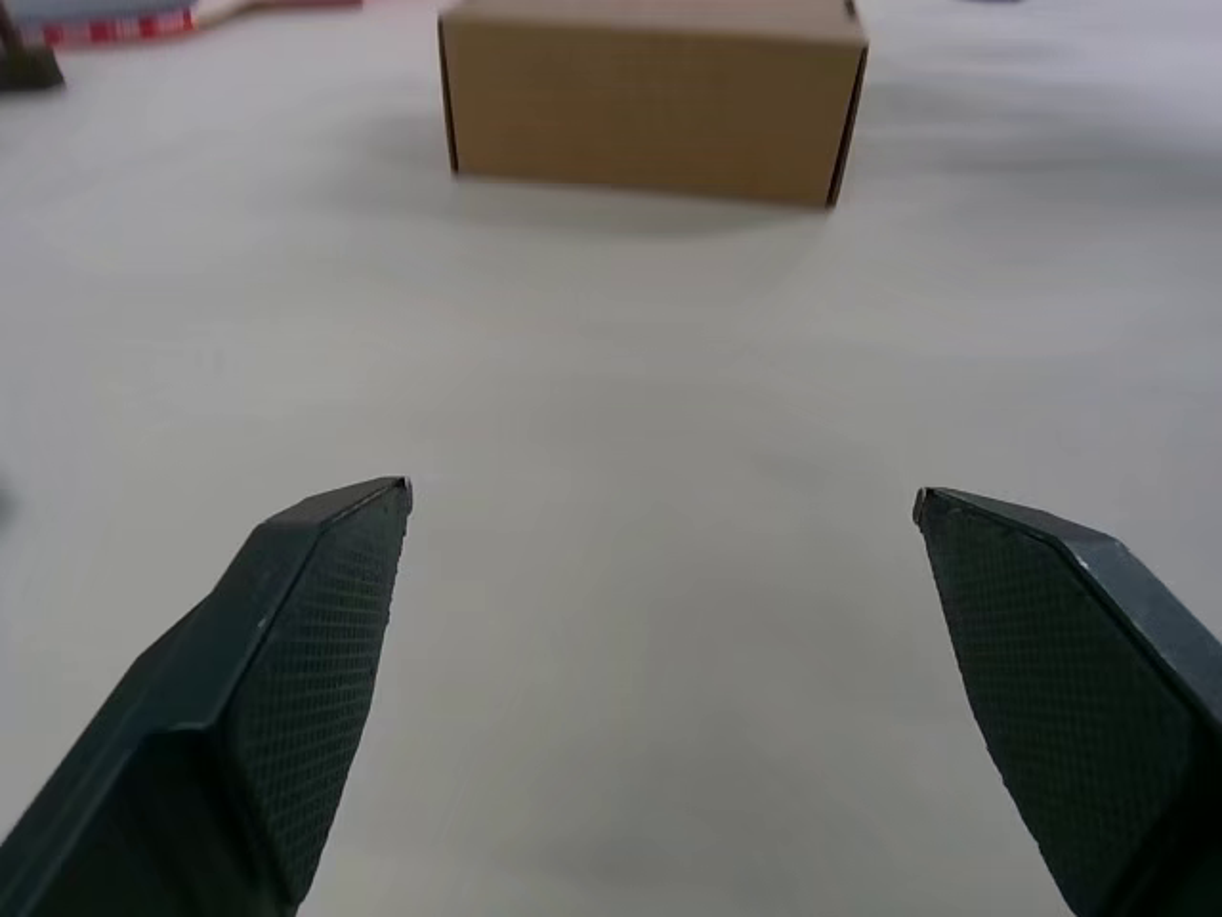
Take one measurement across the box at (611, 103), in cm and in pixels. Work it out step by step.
True size ≈ 15.3 cm
Opposite edges: (445, 103), (856, 103)
Size in pixels = 856 − 445 = 411 px
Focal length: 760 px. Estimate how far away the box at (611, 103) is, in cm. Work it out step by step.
Depth = focal length × true size / size in pixels = 760 × 15.3 / 411 = 28.3 cm
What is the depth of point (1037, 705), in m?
0.073
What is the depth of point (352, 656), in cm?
7.8
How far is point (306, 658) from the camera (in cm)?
6.8
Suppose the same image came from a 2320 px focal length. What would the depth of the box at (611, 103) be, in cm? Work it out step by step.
Depth = focal length × true size / size in pixels = 2320 × 15.3 / 411 = 86.4 cm
